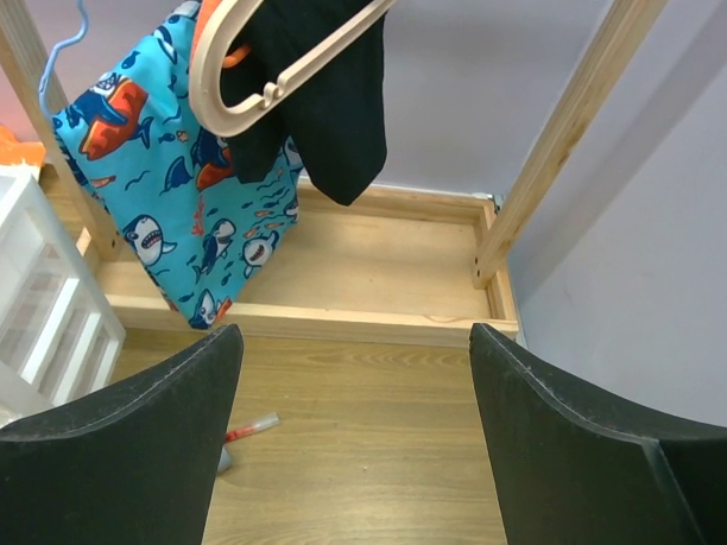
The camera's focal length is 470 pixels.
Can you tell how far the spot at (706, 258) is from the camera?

approximately 39.9 cm

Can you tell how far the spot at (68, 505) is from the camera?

approximately 6.6 cm

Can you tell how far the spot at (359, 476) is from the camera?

approximately 51.9 cm

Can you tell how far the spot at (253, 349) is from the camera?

approximately 59.2 cm

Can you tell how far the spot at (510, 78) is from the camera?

approximately 64.6 cm

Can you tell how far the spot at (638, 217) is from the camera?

approximately 48.9 cm

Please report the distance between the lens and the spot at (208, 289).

approximately 53.5 cm

